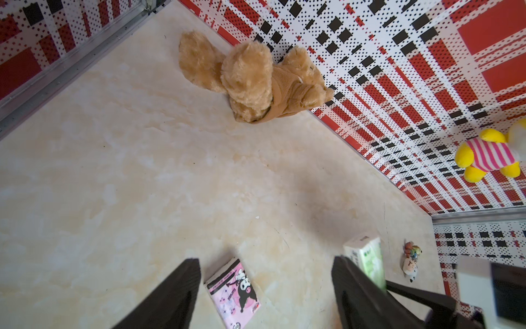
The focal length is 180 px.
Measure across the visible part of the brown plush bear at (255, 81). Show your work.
Physical size ≈ 29.9 cm
Edge pixels: (182, 71), (333, 93)
Apparent size = √((333 − 182)² + (93 − 71)²) = 153 px
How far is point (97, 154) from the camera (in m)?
0.24
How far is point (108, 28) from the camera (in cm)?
34.7
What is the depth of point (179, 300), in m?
0.08
